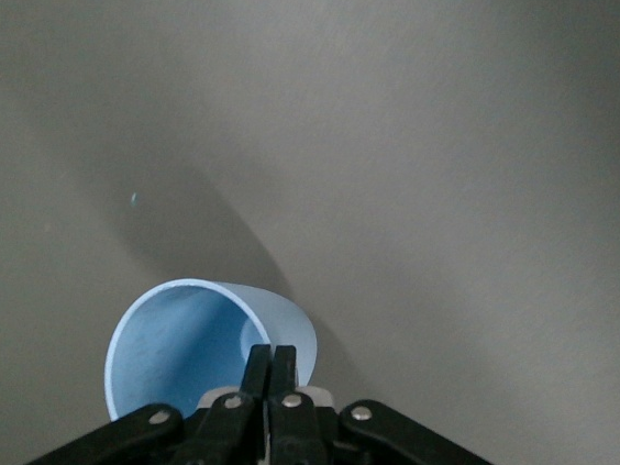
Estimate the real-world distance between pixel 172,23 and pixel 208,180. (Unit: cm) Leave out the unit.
10.5
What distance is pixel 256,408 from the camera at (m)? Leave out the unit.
0.123
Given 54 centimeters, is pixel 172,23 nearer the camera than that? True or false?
True.
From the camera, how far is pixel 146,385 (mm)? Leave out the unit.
184
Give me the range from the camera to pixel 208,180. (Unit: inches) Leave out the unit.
11.4
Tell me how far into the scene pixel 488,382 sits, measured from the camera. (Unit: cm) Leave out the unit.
28.6
